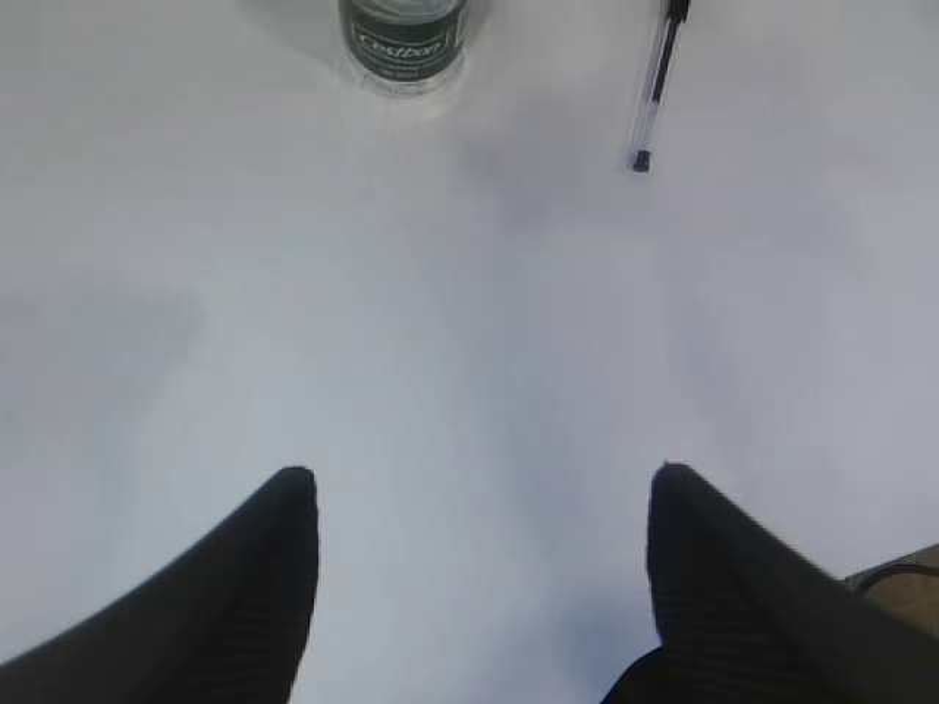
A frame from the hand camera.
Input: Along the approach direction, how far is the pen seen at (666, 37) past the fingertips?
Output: About 31.1 centimeters
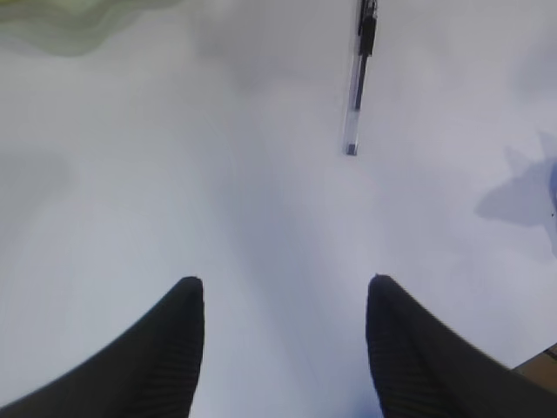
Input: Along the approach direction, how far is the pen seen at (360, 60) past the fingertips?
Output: About 26.1 centimeters
